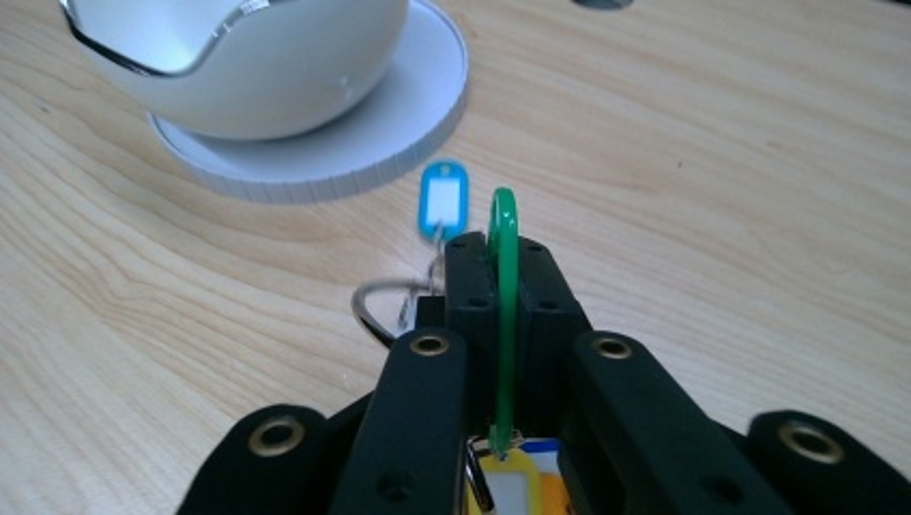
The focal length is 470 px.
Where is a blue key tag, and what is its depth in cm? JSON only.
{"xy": [443, 202], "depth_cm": 20.4}
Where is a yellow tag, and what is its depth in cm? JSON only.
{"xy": [505, 483], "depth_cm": 15.7}
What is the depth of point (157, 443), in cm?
16.3
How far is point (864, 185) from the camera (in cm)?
22.6
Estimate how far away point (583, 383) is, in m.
0.07
